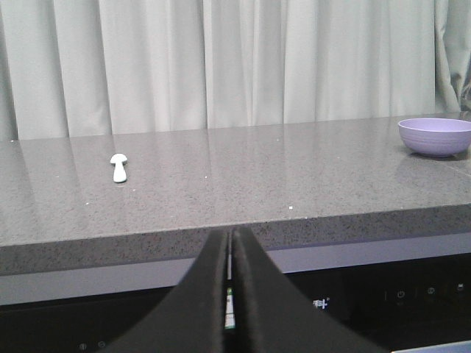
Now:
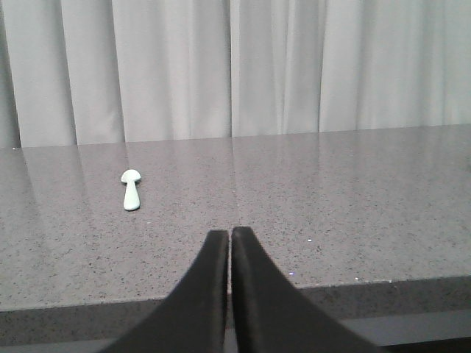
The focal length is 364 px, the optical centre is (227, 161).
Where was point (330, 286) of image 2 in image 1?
[263, 222]
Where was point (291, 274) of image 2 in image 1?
[237, 216]
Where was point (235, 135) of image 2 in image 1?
[210, 127]
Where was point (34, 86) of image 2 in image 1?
[31, 85]
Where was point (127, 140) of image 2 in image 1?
[114, 133]
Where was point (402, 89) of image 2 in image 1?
[354, 85]
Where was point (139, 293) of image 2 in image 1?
[127, 230]
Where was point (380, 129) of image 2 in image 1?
[335, 120]
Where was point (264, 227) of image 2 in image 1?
[224, 190]
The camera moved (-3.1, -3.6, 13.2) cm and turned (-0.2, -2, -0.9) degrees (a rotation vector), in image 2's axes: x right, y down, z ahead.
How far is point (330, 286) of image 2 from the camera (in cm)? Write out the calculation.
In image 1: (263, 222)
Lens distortion: small
With the camera's turn undone = (263, 222) rotated by (0.2, 2, 0.9) degrees = (275, 222)
Parallax in y = 222 - 286 = -64 px
Pixels from centre = 222 - 161 = 61 px
Depth = (focal length * move down - pixels from centre * move ahead) / parallax = (364 * (-3.6) - 61 * 13.2) / (-64) = (-1310.4 - 805.2) / (-64) = -2115.6 / (-64) = 33.1 cm
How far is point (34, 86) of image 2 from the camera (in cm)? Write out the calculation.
In image 1: (31, 85)
Lens distortion: small
With the camera's turn undone = (31, 85) rotated by (0.2, 2, 0.9) degrees = (48, 82)
Parallax in x = 48 - 34 = 14 px
Pixels from centre = 48 - 227 = -179 px
Depth = (focal length * move right - pixels from centre * move ahead) / parallax = (364 * (-3.1) - (-179) * 13.2) / 14 = (-1128.4 - (-2362.8)) / 14 = 1234.4 / 14 = 88.2 cm
